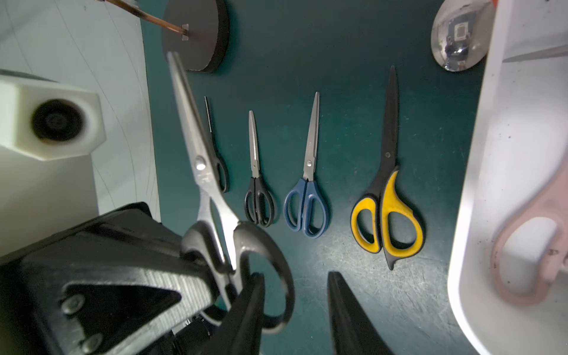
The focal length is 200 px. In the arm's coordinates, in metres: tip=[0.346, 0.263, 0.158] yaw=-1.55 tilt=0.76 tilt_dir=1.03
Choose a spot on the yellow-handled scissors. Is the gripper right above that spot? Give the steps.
Yellow-handled scissors: pixel (379, 200)
Where the gripper would land: (379, 219)
Error right in the picture ~ -0.002 m
Error up in the picture ~ 0.016 m
Picture right, in the arm's axes = (cos(yaw), sin(yaw)) = (cos(-1.55), sin(-1.55)) = (0.021, -1.000)
Picture up, in the arm's axes = (-sin(yaw), cos(yaw)) = (1.000, 0.021)
Move = error right * picture right + error up * picture up = -0.002 * (0.021, -1.000) + 0.016 * (1.000, 0.021) = (0.016, 0.002) m
Target = tip + move = (0.346, 0.263) + (0.016, 0.002) = (0.362, 0.265) m
Distance to move = sqrt(0.016**2 + 0.002**2) = 0.016 m
Lined up (within 0.02 m)? 0.016 < 0.02, so yes
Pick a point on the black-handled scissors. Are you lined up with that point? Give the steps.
Black-handled scissors: pixel (259, 201)
Where the gripper would land: (379, 219)
Error right in the picture ~ -0.172 m
Error up in the picture ~ -0.007 m, ignoring height (the point only appears above the landing spot because of the viewpoint)
Picture right, in the arm's axes = (cos(yaw), sin(yaw)) = (cos(-1.55), sin(-1.55)) = (0.021, -1.000)
Picture up, in the arm's axes = (-sin(yaw), cos(yaw)) = (1.000, 0.021)
Move = error right * picture right + error up * picture up = -0.172 * (0.021, -1.000) + (-0.007) * (1.000, 0.021) = (-0.011, 0.172) m
Target = tip + move = (0.346, 0.263) + (-0.011, 0.172) = (0.335, 0.435) m
Distance to move = sqrt((-0.011)**2 + 0.172**2) = 0.172 m
Lined up (within 0.02 m)? 0.172 >= 0.02, so no
